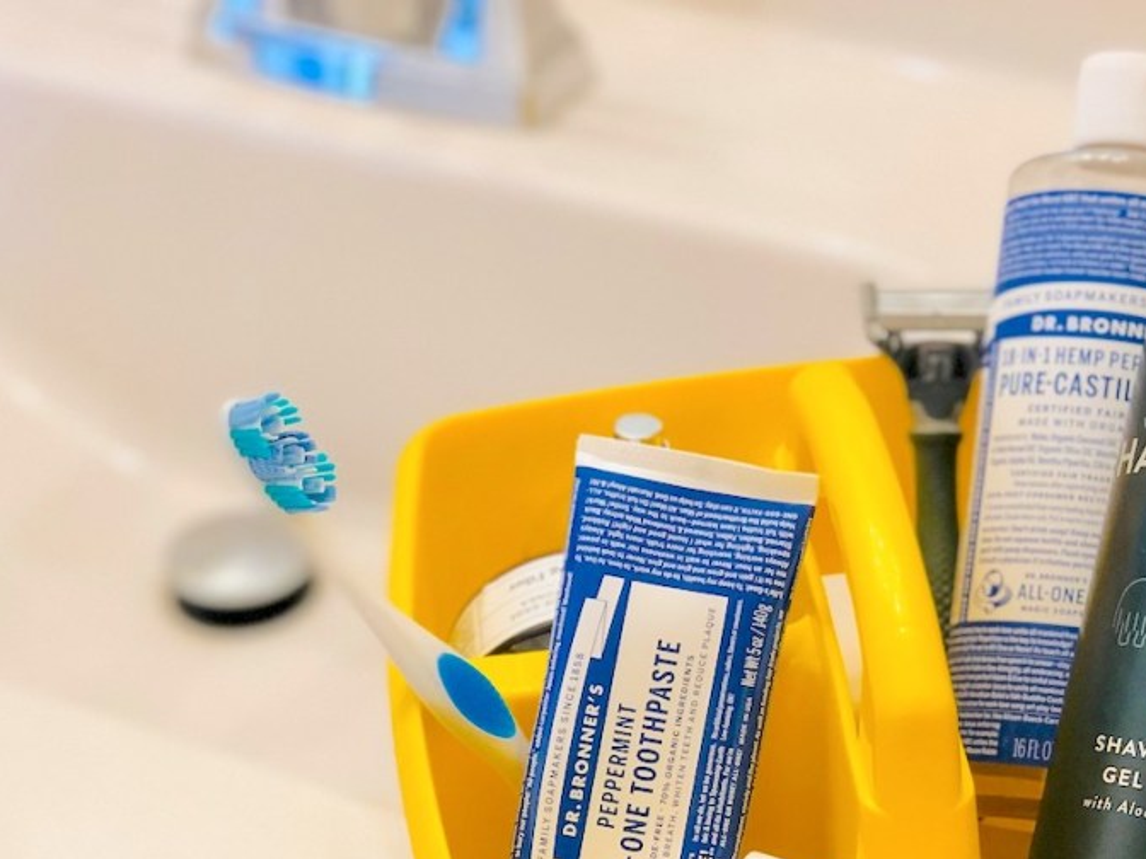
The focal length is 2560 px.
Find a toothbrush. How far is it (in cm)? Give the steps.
Position in the image: (391, 628)
Endpoints: (234, 401), (520, 781)
Span in the image = √((520 - 234)² + (781 - 401)²) = 476 px
Physical span ≈ 11.0 cm
Depth = focal length · physical span / span in the image = 2560 · 11.0 / 476 = 59.2 cm
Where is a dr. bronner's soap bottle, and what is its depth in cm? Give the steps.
Position in the image: (1070, 387)
Endpoints: (981, 760), (1143, 58)
Span in the image = √((1143 - 981)² + (760 - 58)²) = 720 px
Physical span ≈ 18.3 cm
Depth = focal length · physical span / span in the image = 2560 · 18.3 / 720 = 65.1 cm
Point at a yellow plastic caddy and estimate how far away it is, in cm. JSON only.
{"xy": [887, 856], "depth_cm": 57.4}
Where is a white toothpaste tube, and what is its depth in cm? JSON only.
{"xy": [654, 692], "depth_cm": 59.8}
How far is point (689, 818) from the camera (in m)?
0.602
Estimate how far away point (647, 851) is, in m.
0.598
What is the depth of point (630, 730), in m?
0.597
